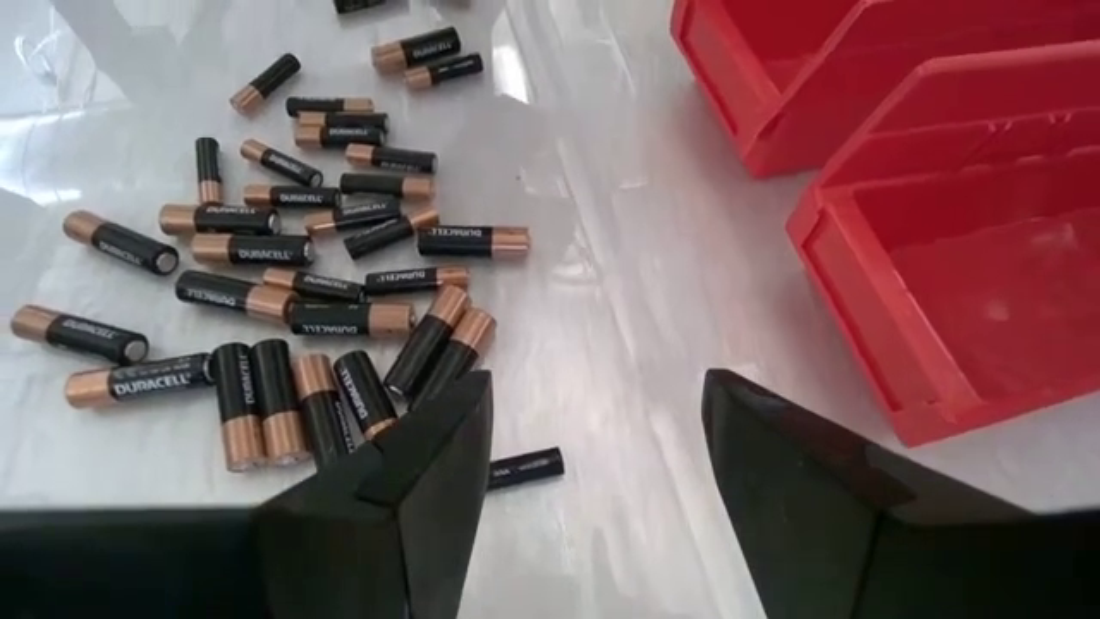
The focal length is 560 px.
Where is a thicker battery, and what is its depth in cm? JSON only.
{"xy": [97, 387], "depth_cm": 20.6}
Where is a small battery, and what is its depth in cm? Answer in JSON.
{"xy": [296, 171], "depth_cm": 26.3}
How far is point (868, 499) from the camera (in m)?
0.061
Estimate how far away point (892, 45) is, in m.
0.202
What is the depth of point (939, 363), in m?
0.174
